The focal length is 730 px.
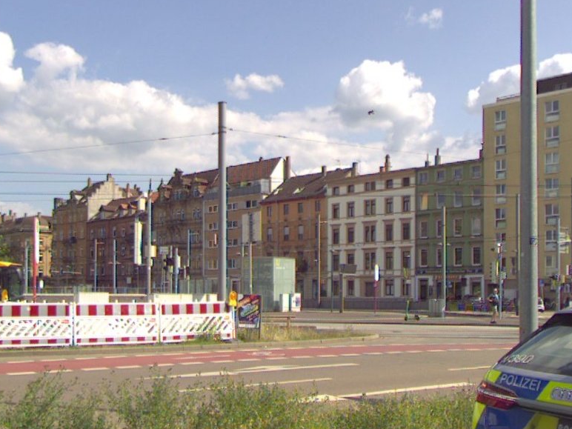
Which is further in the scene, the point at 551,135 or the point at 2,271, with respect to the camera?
the point at 551,135

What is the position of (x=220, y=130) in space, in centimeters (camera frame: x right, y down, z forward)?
(-212, -252, 2329)

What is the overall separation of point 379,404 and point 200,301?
36.6 ft

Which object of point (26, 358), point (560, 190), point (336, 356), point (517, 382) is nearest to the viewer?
point (517, 382)

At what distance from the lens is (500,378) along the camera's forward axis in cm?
414

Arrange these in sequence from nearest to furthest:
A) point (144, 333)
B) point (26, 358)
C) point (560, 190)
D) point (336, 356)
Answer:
point (26, 358) < point (336, 356) < point (144, 333) < point (560, 190)

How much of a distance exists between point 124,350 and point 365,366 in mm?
5386

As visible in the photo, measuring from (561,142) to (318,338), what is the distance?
6924cm

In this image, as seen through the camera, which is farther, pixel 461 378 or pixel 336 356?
pixel 336 356

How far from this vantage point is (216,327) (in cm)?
1877

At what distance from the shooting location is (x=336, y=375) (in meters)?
12.2

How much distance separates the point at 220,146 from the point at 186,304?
6.52 metres

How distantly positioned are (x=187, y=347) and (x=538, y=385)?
1295 cm

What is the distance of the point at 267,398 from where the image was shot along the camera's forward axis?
747 centimetres

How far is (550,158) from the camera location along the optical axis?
82791 mm

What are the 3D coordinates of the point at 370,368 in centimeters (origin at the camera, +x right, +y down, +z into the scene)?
(151, 270, 1322)

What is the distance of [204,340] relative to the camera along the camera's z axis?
1807 cm

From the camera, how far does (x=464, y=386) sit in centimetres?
426

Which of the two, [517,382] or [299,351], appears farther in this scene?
[299,351]

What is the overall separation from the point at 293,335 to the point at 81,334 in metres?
5.74

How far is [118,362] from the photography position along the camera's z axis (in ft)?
43.3

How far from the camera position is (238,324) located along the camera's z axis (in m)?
20.0

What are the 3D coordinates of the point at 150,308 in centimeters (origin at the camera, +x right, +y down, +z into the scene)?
(-335, 222, 1761)
